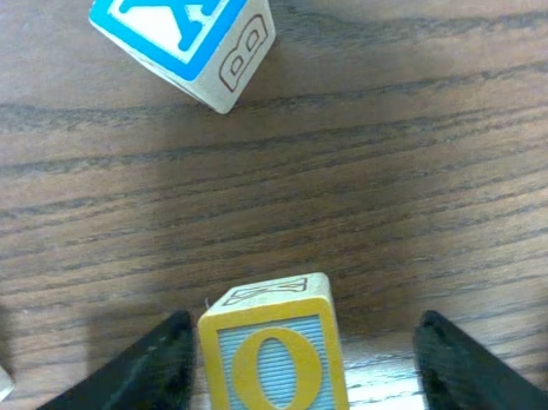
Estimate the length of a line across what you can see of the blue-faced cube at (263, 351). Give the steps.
Real size ~ 2.9 cm
Edges: (205, 362), (338, 339)
Size in the image = sqrt((338 - 205)**2 + (362 - 339)**2) = 135 px
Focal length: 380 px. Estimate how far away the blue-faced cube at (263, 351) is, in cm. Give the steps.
Depth = focal length * real size / size in the image = 380 * 2.9 / 135 = 8.2 cm
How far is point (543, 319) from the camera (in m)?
0.11
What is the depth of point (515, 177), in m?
0.11
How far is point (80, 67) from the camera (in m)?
0.12
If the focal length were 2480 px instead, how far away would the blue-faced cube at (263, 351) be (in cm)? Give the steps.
Depth = focal length * real size / size in the image = 2480 * 2.9 / 135 = 53.3 cm
